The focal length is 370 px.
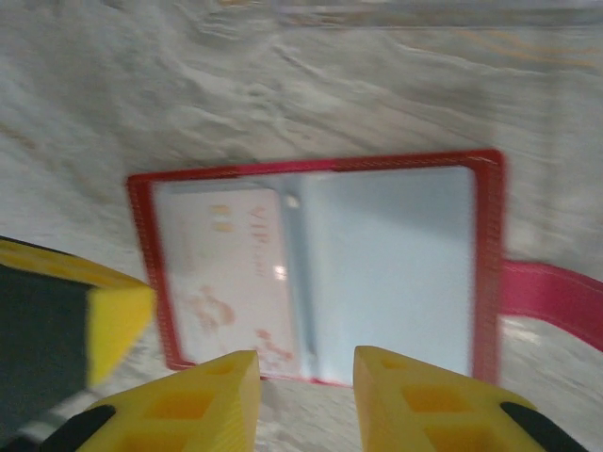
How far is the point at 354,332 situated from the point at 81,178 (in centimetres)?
15.9

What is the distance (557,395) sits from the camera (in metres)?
0.140

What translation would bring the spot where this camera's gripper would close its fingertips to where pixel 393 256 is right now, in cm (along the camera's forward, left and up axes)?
(5.3, -3.5, 2.3)

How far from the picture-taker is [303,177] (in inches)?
5.87

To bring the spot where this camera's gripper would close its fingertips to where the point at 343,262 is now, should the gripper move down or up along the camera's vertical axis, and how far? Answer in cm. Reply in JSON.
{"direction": "up", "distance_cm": 2.1}

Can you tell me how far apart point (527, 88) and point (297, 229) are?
0.094m

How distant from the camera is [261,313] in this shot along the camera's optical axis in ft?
0.559

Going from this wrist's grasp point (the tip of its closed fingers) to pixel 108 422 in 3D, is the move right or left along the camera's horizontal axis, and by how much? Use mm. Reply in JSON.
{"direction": "left", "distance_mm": 33}

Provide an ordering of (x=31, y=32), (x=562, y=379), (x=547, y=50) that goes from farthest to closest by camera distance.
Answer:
(x=31, y=32)
(x=562, y=379)
(x=547, y=50)

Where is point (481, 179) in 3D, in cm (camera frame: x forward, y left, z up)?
(12.8, -6.3, 1.7)

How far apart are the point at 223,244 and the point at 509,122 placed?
0.399ft

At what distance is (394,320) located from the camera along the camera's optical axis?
0.505ft

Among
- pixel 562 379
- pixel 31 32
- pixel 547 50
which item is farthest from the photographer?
pixel 31 32

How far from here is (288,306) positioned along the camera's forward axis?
164 mm

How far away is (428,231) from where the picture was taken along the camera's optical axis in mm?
139

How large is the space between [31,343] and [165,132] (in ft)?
0.323

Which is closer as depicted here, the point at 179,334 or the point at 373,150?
the point at 373,150

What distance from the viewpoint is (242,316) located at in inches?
6.90

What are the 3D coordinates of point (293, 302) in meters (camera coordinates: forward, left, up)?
(0.162, 0.004, -0.034)

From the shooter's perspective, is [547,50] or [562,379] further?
[562,379]

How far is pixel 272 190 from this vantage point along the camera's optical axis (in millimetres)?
152

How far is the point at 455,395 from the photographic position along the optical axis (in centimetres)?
6.8

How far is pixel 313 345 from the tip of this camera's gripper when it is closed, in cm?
7.5

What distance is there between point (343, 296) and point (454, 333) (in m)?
0.047

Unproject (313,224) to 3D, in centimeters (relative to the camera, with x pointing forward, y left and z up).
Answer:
(15.0, -0.4, 0.1)

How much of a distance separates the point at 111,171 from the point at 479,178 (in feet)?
0.548

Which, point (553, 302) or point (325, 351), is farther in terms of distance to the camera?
point (325, 351)
